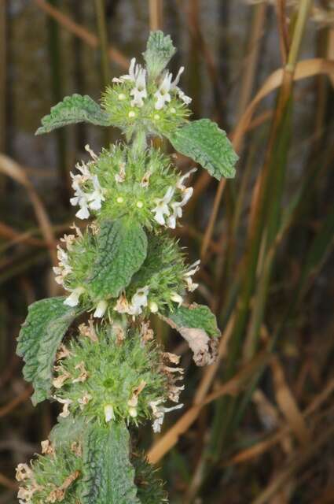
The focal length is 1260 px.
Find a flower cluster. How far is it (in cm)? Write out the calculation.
Pixel: (143, 286)
Opposite edges: (53, 268), (196, 284)
Size in pixels = sqrt((196 - 53)^2 + (284 - 268)^2) = 144 px
Real size: about 2.0 cm
Depth = focal length * real size / size in pixels = 1260 * 2.0 / 144 = 17.5 cm
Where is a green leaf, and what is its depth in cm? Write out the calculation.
Pixel: (43, 341)
Opposite edges: (32, 402), (53, 298)
Size in pixels = sqrt((53 - 32)^2 + (402 - 298)^2) = 106 px
Real size: about 1.5 cm
Depth = focal length * real size / size in pixels = 1260 * 1.5 / 106 = 17.8 cm
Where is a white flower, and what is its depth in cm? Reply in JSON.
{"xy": [179, 208], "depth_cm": 17.3}
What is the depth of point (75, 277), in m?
0.179
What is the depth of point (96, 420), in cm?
18.1
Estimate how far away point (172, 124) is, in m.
0.175
